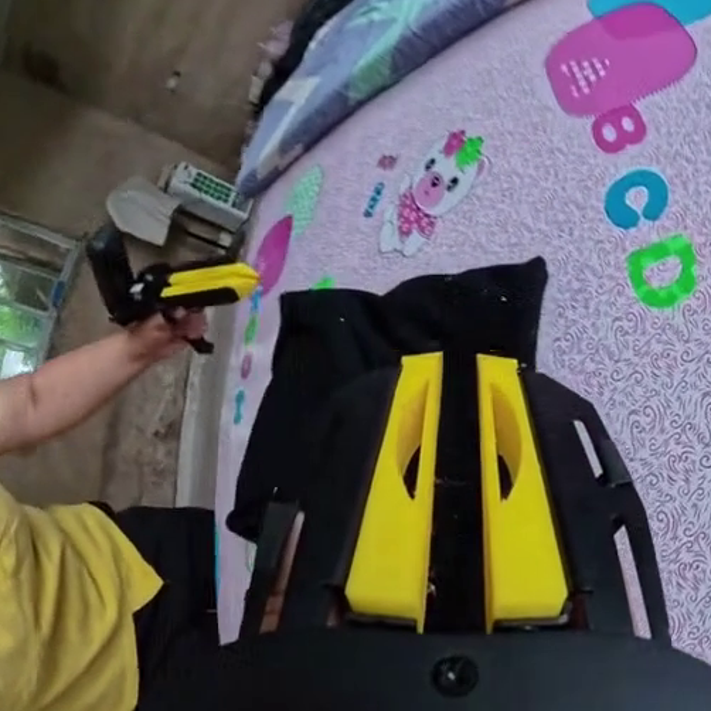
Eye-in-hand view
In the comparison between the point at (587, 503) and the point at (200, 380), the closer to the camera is the point at (587, 503).
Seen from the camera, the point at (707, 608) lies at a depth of 11 cm.
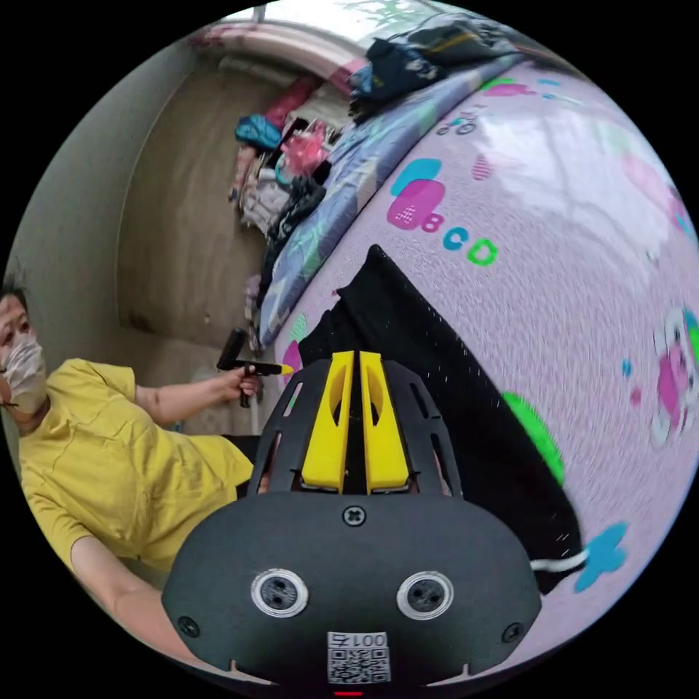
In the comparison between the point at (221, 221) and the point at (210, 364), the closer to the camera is the point at (221, 221).
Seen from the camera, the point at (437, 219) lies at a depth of 27 cm.
